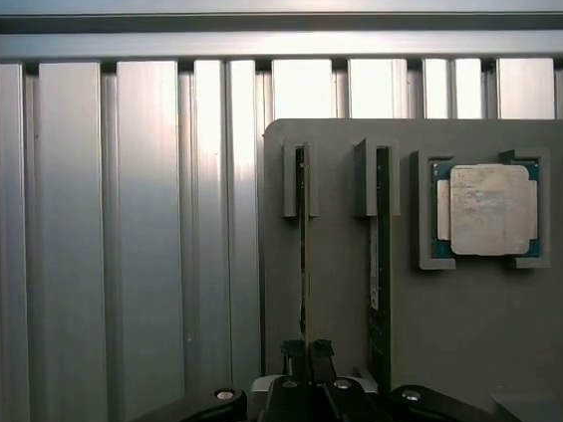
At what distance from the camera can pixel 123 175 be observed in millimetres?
202

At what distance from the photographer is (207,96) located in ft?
0.671

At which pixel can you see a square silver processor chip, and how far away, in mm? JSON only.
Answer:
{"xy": [488, 211], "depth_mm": 185}

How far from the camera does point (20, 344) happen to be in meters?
0.197

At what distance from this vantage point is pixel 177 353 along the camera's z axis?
0.199 metres

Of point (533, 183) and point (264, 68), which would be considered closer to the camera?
point (533, 183)

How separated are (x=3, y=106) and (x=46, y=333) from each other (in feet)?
0.391

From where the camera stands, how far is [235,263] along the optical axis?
0.201m

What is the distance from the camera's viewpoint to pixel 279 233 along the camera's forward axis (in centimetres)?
19.7

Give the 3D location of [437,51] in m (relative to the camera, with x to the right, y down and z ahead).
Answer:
(0.083, -0.085, 0.208)

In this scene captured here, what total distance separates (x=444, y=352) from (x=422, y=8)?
7.08 inches

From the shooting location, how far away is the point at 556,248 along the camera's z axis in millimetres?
199

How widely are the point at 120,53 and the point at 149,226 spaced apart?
91 millimetres

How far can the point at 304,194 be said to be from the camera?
0.559 feet

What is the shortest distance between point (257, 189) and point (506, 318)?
0.143 m

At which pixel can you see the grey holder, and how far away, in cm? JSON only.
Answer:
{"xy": [336, 273], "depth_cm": 19.6}

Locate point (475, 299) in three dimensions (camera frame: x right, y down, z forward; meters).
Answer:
(0.098, 0.045, 0.197)
